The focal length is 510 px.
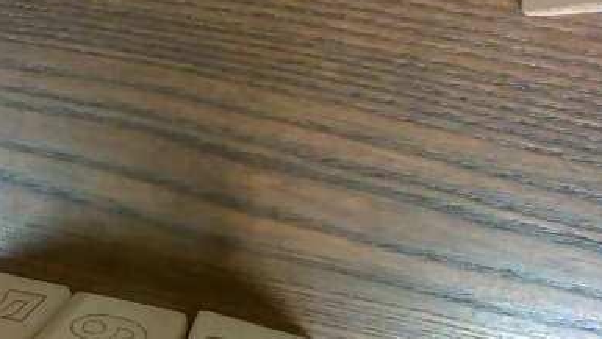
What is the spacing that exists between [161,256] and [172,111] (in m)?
0.036

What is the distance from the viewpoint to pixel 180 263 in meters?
0.122

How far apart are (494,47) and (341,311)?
67 millimetres

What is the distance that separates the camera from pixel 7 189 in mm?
117

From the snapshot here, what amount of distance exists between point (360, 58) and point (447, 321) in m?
0.064

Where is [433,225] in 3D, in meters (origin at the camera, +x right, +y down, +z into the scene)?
(0.029, 0.013, 0.119)

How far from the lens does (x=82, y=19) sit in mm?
108

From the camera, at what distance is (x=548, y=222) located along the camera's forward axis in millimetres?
119

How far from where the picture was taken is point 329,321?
12.5 centimetres

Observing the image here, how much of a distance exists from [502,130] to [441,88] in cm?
1.6

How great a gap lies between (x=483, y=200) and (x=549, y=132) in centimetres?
1.9

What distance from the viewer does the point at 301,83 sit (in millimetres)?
112

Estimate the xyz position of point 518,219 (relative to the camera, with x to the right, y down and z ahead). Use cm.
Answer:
(4.6, 1.1, 11.9)

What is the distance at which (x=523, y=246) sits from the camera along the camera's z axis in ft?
0.394

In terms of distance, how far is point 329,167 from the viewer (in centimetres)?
11.6

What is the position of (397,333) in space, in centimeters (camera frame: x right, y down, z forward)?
(2.3, 4.0, 12.5)

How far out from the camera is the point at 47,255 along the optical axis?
0.121m
